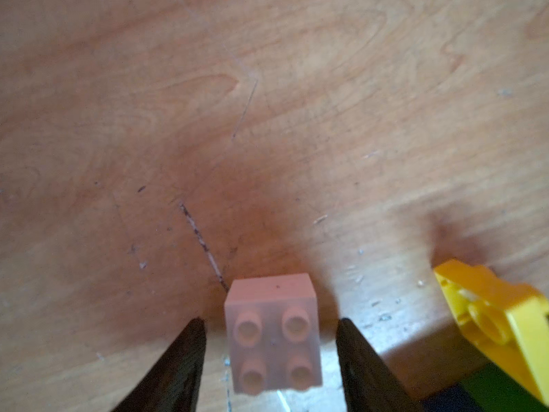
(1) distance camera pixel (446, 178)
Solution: 3.7 in
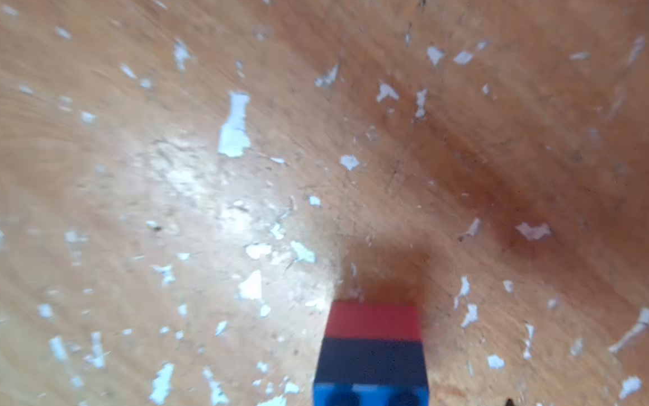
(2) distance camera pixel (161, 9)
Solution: 4.6 in
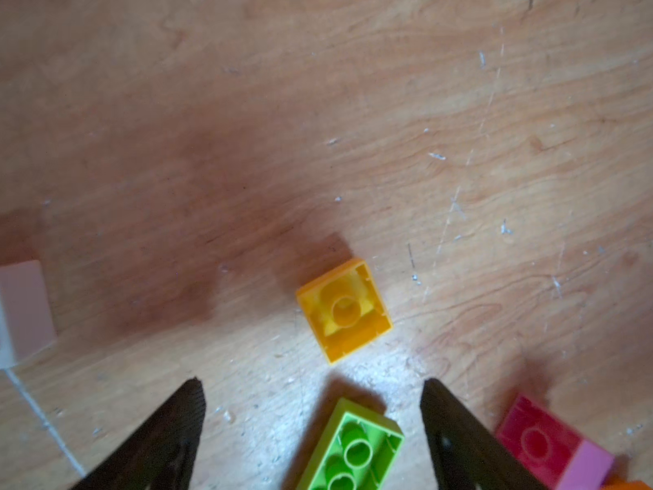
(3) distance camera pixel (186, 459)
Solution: 3.3 in
